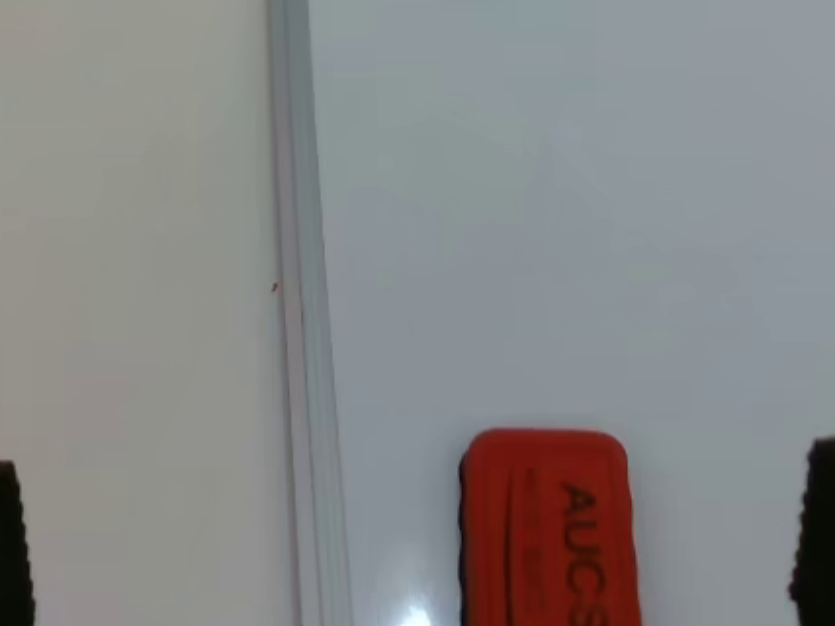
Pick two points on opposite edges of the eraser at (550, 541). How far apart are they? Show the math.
True span ≈ 4.9 cm
Edges: (462, 541), (632, 541)
Apparent span = 632 - 462 = 170 px
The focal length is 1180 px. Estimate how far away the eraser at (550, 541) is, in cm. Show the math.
Distance from the camera = focal length × true span / apparent span = 1180 × 4.9 / 170 = 34.0 cm
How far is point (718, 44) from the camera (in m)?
0.465
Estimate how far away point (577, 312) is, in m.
0.403
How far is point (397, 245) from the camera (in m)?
0.412
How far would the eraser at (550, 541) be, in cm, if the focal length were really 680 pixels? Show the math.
Distance from the camera = focal length × true span / apparent span = 680 × 4.9 / 170 = 19.6 cm
